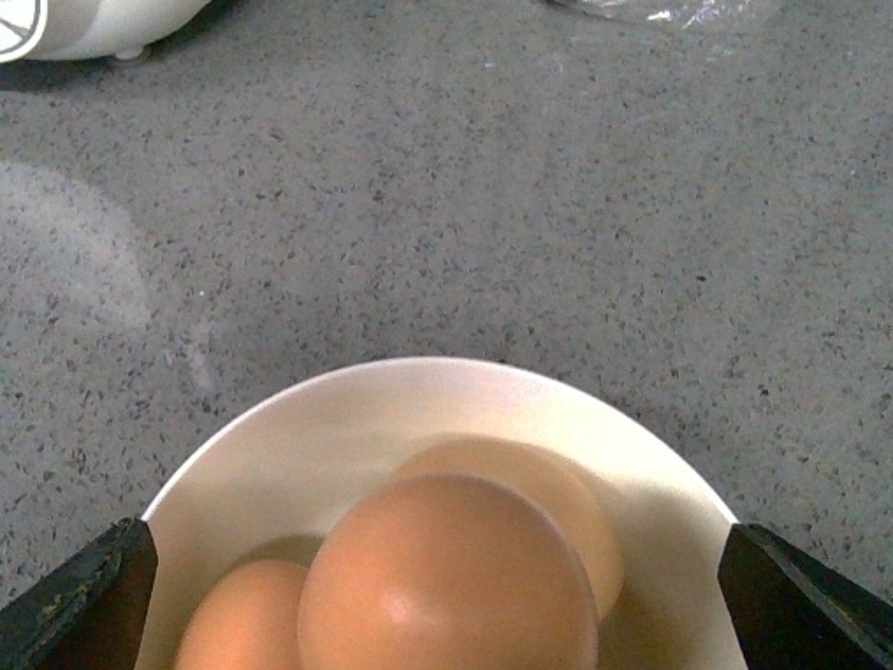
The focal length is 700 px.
How far apart sideways are the gripper tips and the white bowl seen at (x=269, y=482), and in what direction? I need it in centimetres. -> left: 3 centimetres
How far must I push the gripper forward so the fingertips line up with the white bowl seen at (x=269, y=482)? I need it in centimetres. -> 4 centimetres
